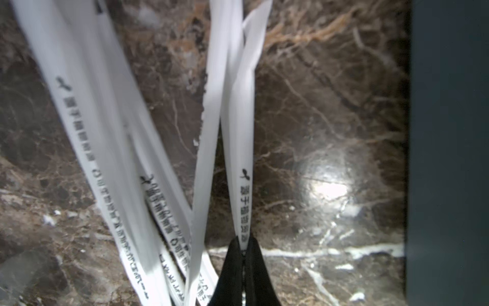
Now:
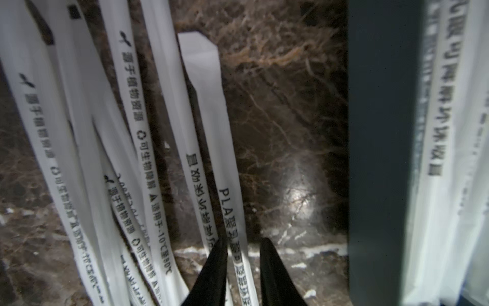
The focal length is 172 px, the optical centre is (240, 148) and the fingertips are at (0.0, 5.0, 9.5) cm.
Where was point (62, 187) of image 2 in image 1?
[103, 189]
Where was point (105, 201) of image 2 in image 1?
[139, 203]
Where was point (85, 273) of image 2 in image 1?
[130, 270]
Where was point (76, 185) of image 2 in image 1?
[117, 187]
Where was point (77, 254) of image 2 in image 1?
[122, 252]
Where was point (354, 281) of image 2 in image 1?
[414, 287]
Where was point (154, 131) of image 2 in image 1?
[182, 129]
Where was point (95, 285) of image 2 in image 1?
[139, 282]
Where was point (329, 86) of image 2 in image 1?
[384, 58]
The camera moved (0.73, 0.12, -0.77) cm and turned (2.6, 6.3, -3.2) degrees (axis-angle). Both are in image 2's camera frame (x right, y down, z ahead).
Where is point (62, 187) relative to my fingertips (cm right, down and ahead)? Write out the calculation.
Same point in image 1: (103, 189)
Lens distortion: small
With the camera's turn undone = (103, 189) rotated by (-2.6, -6.3, 3.2) degrees = (64, 193)
Disparity in y = 193 - 187 = 6 px, too small to triangulate
Depth by eye ~ 8.3 cm
Right of the camera = (x - centre x) * depth / focal length = (62 - 240) * 8.3 / 172 = -8.6 cm
Down from the camera = (y - centre y) * depth / focal length = (187 - 148) * 8.3 / 172 = 1.9 cm
Offset = (right, down, depth) - fingertips = (-8.6, 1.9, 8.3) - (0.0, 5.0, 9.5) = (-8.6, -3.1, -1.2) cm
Would closing now pinch that exact spot? no
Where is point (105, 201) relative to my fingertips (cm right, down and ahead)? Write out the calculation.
Same point in image 1: (139, 203)
Lens distortion: small
With the camera's turn undone = (139, 203) rotated by (-2.6, -6.3, 3.2) degrees = (106, 210)
Disparity in y = 210 - 201 = 9 px, too small to triangulate
Depth by eye ~ 8.9 cm
Right of the camera = (x - centre x) * depth / focal length = (105 - 240) * 8.9 / 172 = -7.0 cm
Down from the camera = (y - centre y) * depth / focal length = (201 - 148) * 8.9 / 172 = 2.7 cm
Offset = (right, down, depth) - fingertips = (-7.0, 2.7, 8.9) - (0.0, 5.0, 9.5) = (-7.0, -2.3, -0.6) cm
Would closing now pinch that exact spot? no
